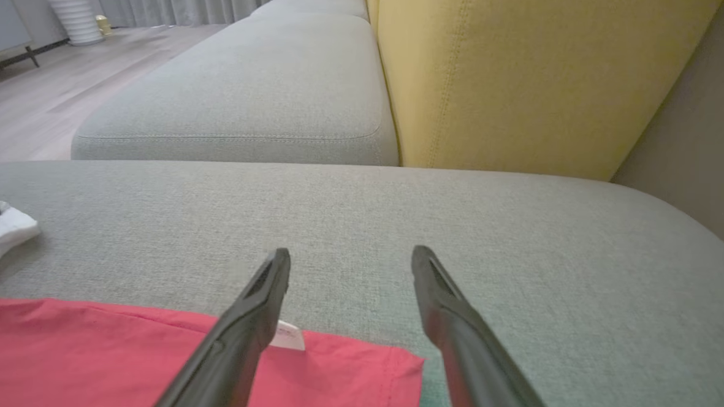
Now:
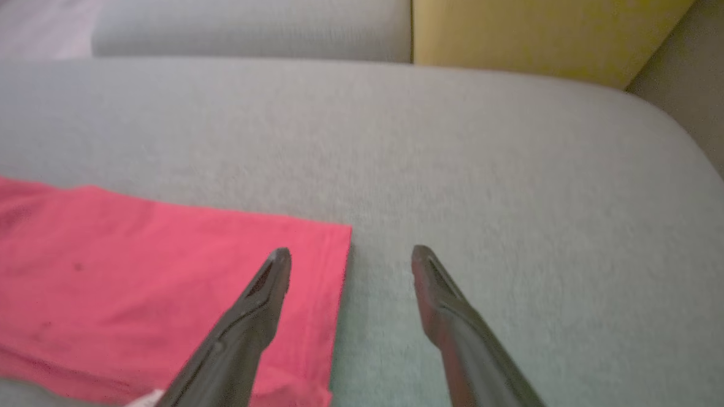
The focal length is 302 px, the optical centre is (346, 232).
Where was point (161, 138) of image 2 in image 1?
[141, 255]
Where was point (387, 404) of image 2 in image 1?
out of view
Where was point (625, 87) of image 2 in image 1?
[610, 179]
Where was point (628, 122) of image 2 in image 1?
[646, 216]
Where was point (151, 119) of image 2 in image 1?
[130, 232]
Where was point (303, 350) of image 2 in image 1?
out of view
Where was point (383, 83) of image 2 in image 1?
[393, 186]
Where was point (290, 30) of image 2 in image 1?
[285, 137]
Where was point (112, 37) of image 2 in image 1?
[96, 141]
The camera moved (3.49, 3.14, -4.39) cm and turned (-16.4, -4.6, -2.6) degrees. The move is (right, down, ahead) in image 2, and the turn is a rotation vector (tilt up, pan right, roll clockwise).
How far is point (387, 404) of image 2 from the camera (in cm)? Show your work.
Same point in image 1: out of view, so can't triangulate
Depth ~ 16.4 cm
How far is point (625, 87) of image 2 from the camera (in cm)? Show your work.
Same point in image 1: (610, 179)
Lens distortion: too large to triangulate
Depth ~ 41.5 cm
